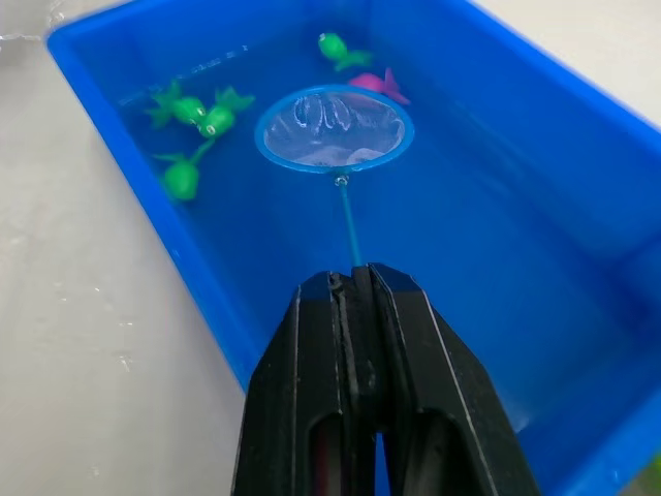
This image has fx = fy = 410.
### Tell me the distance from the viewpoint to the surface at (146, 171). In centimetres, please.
18.2 cm

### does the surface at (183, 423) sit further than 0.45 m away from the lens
no

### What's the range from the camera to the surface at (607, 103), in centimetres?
18.2 cm

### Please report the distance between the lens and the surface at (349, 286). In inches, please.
3.2 in

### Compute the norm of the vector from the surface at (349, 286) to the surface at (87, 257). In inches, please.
8.8 in

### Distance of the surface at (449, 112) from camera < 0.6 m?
yes

